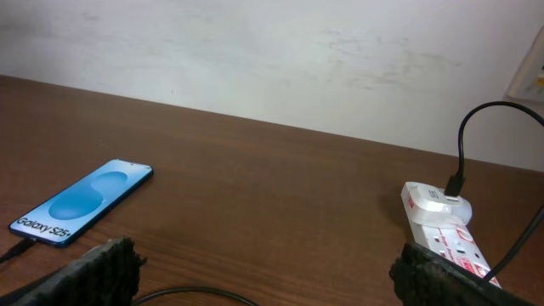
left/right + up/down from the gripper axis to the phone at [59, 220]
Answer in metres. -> left by 0.236, down by 0.125
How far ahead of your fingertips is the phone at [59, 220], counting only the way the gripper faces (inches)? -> 6.8
